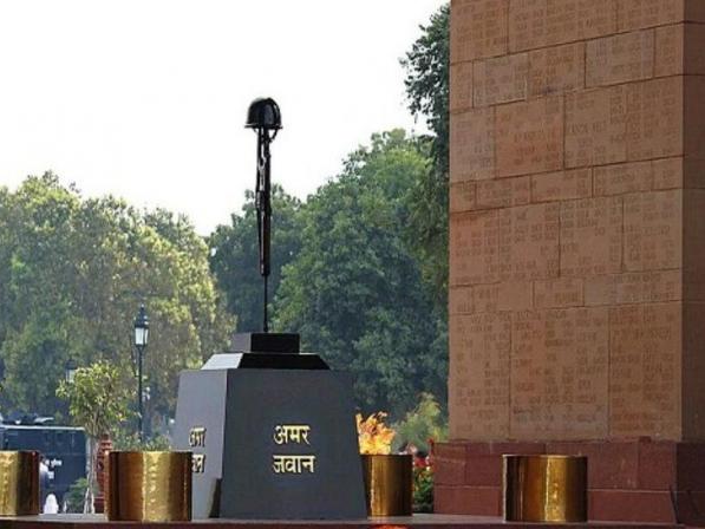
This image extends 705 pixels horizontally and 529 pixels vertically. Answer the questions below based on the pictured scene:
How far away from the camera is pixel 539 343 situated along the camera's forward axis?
18.3 metres

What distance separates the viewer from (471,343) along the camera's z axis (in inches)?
748

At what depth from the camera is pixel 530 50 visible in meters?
18.6

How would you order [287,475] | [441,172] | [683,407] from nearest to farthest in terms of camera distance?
[287,475] → [683,407] → [441,172]

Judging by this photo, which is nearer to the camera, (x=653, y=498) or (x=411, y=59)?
(x=653, y=498)

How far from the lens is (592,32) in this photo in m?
17.9

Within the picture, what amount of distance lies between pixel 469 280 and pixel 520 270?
64cm

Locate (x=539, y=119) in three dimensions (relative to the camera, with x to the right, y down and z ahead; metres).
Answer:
(1.22, -0.95, 18.37)

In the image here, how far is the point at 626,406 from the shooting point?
1739cm

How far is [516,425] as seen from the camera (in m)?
18.4

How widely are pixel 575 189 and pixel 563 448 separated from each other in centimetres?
166

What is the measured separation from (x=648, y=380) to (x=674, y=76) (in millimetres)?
1880

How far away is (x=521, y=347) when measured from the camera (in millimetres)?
18460

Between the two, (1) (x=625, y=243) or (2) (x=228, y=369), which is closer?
(2) (x=228, y=369)

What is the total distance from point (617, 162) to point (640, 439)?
5.86 ft

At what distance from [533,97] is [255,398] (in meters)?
6.15

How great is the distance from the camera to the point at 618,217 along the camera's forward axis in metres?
17.6

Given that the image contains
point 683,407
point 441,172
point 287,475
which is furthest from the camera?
point 441,172

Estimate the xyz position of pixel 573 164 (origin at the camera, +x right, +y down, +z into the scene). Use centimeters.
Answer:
(142, -64, 1804)

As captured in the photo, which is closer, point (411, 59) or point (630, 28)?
point (630, 28)

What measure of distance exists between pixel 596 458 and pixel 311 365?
16.2ft

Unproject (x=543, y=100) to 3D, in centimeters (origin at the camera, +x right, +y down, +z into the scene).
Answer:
(125, -107, 1835)

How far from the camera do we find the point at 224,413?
12.7 metres
